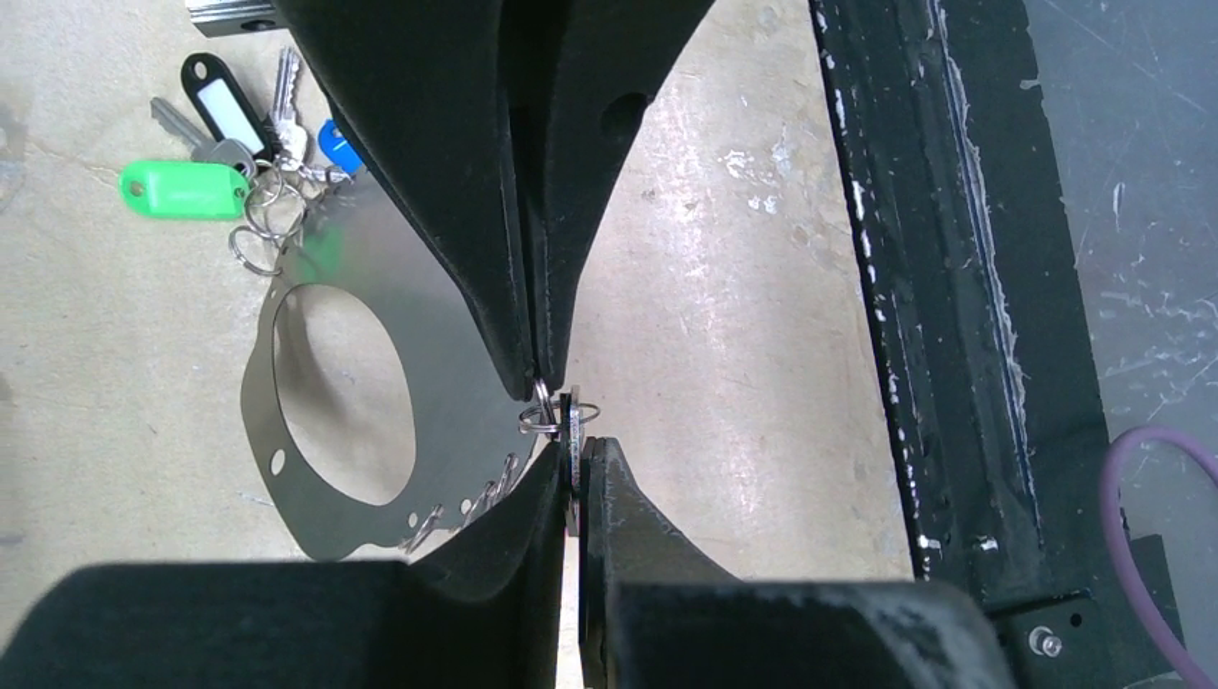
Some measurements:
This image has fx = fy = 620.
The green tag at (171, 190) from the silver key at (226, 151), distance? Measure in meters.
0.026 m
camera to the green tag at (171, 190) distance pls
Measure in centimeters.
24.3 cm
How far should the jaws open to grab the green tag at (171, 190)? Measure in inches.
0.8 in
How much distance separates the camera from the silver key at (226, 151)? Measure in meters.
0.253 m
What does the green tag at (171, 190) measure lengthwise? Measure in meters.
0.049 m
